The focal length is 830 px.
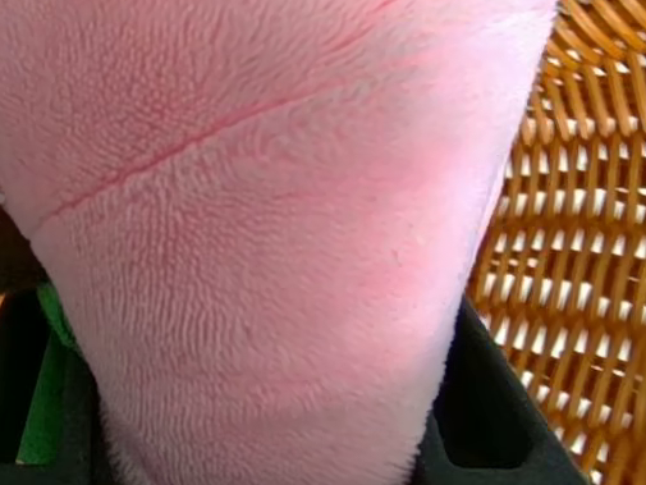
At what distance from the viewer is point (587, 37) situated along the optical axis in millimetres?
227

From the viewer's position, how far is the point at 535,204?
0.243m

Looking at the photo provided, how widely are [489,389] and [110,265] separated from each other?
0.044 metres

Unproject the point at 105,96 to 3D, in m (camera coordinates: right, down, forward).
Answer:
(-0.018, -0.012, 0.068)

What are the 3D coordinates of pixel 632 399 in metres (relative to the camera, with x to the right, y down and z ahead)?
(0.069, 0.036, 0.210)

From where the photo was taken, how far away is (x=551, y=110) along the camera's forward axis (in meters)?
0.243

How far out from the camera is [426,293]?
75 mm

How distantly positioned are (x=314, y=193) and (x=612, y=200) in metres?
0.174

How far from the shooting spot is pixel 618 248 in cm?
22.5

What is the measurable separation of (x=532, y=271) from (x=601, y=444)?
49mm

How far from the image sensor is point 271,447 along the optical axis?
0.254ft

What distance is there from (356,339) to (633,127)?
175 mm

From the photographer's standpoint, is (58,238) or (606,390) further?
(606,390)

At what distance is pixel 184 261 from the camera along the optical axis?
0.071 meters

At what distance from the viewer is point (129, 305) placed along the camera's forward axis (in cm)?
7.3

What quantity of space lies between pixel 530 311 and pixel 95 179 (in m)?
0.182

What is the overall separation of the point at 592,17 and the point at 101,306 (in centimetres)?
18.2

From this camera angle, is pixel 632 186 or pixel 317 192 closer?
pixel 317 192

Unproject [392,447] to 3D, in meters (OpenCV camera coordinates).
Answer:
(0.006, 0.019, 0.080)

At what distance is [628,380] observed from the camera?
8.33 inches
